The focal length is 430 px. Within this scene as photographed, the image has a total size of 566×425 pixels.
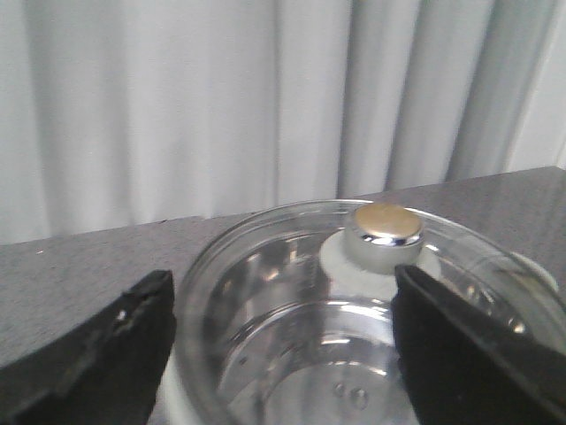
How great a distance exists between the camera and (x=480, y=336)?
77mm

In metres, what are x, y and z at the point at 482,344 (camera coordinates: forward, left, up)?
(0.074, -0.033, -0.025)

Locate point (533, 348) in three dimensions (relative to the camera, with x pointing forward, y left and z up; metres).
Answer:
(0.074, -0.042, -0.026)

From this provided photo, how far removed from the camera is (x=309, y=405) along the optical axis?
30.9cm

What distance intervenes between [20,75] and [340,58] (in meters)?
0.378

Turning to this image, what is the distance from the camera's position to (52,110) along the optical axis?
50.7 centimetres

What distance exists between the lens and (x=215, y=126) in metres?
0.554

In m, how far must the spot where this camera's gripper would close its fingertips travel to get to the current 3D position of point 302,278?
0.241

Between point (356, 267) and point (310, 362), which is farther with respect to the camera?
point (310, 362)

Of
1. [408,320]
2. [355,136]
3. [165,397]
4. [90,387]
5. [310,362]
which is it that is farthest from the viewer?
[355,136]

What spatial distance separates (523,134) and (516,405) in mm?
803

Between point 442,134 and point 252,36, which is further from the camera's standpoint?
point 442,134

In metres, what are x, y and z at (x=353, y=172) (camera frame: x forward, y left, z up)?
(0.719, -0.115, 0.037)

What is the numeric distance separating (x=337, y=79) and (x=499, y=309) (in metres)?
0.378

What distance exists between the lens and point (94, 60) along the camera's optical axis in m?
0.511

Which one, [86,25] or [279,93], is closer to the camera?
[86,25]

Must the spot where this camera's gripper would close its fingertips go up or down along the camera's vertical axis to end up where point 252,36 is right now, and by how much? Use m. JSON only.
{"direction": "up", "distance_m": 0.221}

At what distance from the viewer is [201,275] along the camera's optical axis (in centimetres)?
29.3

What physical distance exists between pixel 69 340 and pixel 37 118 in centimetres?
49.8

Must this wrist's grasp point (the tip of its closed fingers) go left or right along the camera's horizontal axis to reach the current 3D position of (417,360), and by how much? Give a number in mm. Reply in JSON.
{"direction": "right", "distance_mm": 30}

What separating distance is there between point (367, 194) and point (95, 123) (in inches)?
16.75

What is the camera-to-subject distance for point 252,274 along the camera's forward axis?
12.76 inches

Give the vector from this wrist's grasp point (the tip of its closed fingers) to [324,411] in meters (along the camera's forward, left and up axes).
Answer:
(0.189, -0.029, -0.117)

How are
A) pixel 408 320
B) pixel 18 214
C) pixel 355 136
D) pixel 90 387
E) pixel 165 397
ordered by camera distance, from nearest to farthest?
1. pixel 90 387
2. pixel 408 320
3. pixel 165 397
4. pixel 18 214
5. pixel 355 136

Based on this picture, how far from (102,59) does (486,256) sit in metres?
0.457

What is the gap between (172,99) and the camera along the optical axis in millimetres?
539

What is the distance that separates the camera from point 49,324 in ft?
1.396
